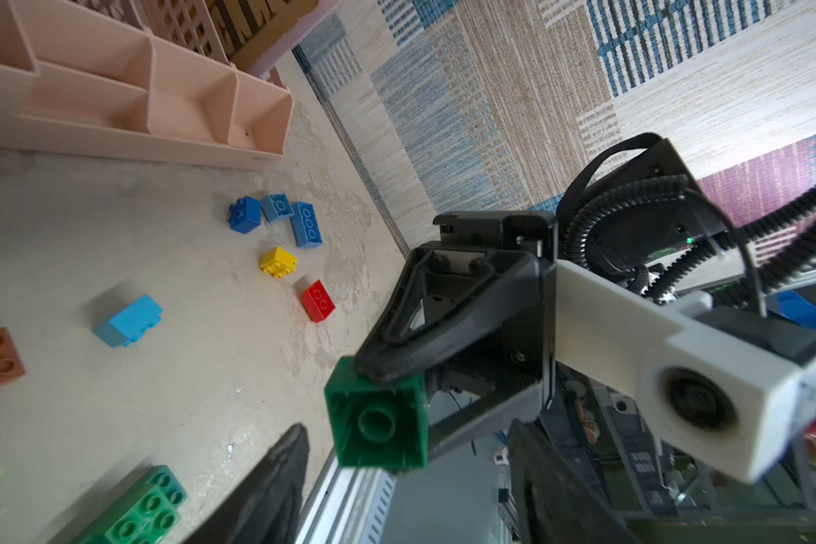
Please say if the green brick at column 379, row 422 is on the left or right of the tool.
Left
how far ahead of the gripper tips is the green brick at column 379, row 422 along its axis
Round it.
0.01 meters
